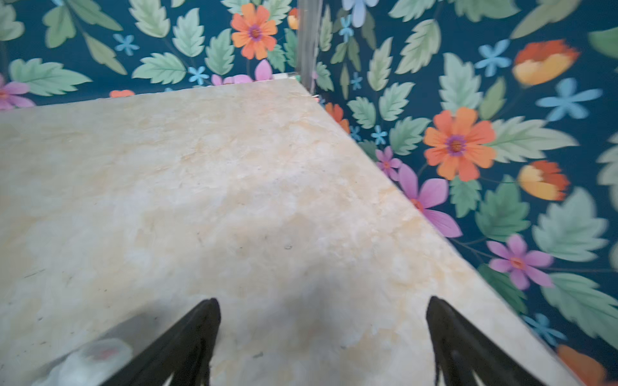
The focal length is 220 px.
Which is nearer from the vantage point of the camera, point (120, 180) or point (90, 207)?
point (90, 207)

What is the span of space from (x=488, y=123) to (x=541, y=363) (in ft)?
0.706

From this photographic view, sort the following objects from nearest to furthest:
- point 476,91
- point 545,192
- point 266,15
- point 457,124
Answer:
point 545,192
point 476,91
point 457,124
point 266,15

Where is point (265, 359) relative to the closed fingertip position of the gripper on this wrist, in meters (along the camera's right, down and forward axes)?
(-0.037, 0.068, 0.068)

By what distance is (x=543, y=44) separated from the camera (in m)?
0.188

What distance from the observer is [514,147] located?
0.224 m

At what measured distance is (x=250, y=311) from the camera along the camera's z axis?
18.2cm

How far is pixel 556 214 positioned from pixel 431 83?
186 millimetres

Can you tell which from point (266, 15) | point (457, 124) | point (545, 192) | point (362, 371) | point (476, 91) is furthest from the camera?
point (266, 15)

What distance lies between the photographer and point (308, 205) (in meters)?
0.259

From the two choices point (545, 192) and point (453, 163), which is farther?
point (453, 163)

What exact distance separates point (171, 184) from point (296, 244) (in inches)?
6.42

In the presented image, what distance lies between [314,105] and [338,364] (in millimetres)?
374

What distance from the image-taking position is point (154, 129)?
12.28 inches

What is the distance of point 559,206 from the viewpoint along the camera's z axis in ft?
0.671

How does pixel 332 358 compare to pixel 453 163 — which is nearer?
pixel 332 358

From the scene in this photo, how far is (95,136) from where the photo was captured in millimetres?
288

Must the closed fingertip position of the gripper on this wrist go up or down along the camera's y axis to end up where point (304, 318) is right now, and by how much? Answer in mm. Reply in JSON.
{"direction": "down", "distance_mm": 51}

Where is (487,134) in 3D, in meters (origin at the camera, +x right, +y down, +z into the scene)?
(0.194, -0.058, 0.241)

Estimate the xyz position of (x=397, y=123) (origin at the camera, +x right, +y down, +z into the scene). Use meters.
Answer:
(0.131, -0.097, 0.339)

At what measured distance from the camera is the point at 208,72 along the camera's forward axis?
1.382ft

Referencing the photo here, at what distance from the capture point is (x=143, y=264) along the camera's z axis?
194 millimetres

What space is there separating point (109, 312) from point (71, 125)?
0.902 feet

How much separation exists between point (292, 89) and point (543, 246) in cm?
43.4

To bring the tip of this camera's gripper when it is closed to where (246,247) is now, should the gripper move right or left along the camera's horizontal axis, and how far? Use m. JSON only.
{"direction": "left", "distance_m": 0.067}

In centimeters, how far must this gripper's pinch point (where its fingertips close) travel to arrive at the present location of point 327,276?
11.7

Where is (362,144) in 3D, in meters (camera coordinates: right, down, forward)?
(0.095, -0.082, 0.416)
